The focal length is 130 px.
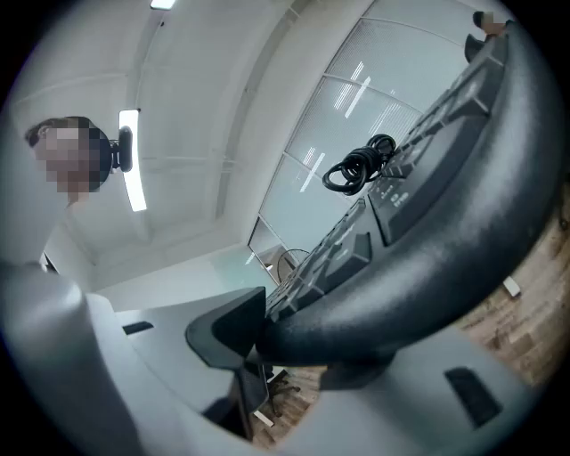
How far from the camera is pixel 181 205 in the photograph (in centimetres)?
210.8

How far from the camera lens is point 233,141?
1996 millimetres

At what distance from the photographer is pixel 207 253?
7.218 feet

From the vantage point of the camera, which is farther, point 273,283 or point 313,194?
point 273,283

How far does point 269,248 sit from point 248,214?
0.72 metres

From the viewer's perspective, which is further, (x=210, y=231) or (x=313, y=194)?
(x=210, y=231)

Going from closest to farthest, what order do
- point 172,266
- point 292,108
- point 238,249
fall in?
point 292,108, point 172,266, point 238,249

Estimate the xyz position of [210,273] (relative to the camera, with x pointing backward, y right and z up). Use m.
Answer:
(-1.989, -1.311, -0.797)

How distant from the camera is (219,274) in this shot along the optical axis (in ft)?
6.71

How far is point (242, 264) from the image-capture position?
7.667 feet

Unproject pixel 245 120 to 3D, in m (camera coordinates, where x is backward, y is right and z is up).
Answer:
(-1.838, -0.730, 1.731)

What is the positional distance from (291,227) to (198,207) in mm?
2009

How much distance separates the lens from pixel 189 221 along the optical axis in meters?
2.46

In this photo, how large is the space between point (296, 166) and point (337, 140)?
21.99 inches

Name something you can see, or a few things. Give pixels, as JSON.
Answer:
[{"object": "keyboard", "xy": [427, 267]}]

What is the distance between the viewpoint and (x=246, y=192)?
2.24 meters

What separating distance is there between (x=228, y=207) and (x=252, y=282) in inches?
65.44

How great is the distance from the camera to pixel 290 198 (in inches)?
66.61
